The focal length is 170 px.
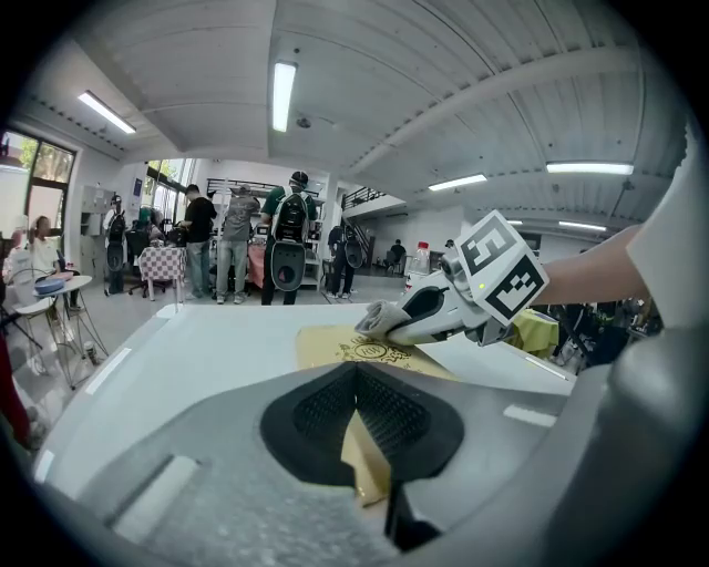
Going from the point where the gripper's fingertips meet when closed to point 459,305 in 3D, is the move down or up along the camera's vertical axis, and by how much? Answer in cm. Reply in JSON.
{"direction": "up", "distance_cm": 2.6}

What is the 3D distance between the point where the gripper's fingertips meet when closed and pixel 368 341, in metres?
0.127

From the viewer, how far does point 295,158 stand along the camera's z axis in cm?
320.6

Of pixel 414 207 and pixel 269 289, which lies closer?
pixel 269 289

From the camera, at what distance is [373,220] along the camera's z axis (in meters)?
6.427

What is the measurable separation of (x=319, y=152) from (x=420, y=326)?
13.251 ft

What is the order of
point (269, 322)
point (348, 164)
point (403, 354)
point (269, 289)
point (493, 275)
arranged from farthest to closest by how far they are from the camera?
point (348, 164) → point (269, 289) → point (269, 322) → point (403, 354) → point (493, 275)

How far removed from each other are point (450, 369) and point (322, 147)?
3911mm

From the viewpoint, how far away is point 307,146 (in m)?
2.800

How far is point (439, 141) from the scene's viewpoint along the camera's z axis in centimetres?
207.8

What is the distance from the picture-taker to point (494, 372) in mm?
252

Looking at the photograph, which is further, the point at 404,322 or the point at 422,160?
the point at 422,160

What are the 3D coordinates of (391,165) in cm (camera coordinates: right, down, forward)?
(82.4, -249.6, 317.1)

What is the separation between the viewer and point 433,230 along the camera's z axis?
503.5cm

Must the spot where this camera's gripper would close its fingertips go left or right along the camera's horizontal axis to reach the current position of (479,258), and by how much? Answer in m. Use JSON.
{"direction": "right", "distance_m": 0.113}

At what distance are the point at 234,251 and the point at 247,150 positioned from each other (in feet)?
8.293

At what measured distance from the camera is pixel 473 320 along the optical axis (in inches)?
5.76

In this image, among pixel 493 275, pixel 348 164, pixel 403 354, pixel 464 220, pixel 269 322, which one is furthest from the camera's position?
pixel 464 220

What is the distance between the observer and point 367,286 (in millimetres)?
4574

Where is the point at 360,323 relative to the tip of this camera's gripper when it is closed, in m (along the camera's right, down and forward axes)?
(0.001, 0.007, 0.114)

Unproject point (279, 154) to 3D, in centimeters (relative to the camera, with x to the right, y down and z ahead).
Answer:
(-165.1, -281.5, 303.6)

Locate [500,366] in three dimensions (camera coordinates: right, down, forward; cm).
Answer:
(31.6, 18.6, 26.8)

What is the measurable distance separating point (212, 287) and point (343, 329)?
3347 mm

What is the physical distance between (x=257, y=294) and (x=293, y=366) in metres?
2.957

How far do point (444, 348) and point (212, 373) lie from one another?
0.435 metres

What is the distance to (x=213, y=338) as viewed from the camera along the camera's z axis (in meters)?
0.241

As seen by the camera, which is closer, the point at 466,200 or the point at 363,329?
the point at 363,329
